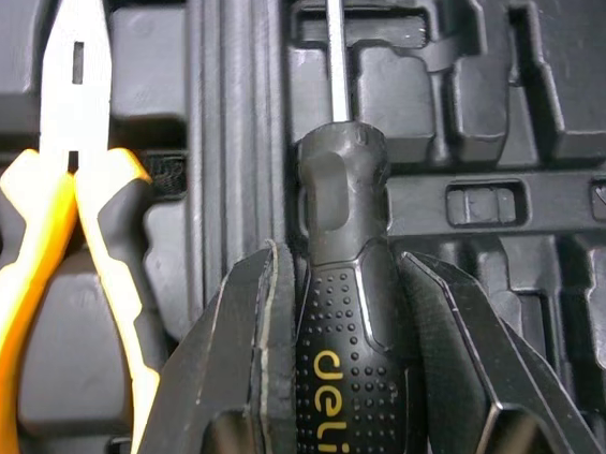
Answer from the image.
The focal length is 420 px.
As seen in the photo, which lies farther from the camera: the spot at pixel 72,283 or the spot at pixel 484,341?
Farther: the spot at pixel 72,283
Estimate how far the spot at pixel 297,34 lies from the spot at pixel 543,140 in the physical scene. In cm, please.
Roughly 7.7 centimeters.
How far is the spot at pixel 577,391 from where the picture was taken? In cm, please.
11.4 centimeters from the camera.
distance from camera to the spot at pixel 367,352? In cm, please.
Around 7.6 centimeters.
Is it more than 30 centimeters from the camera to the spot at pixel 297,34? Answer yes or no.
no
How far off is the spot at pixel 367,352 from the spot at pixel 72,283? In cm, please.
My estimate is 7.9 centimeters.
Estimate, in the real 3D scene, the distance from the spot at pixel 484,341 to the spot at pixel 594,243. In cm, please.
Roughly 7.5 centimeters.
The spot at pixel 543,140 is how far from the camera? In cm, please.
Around 11.7 centimeters.
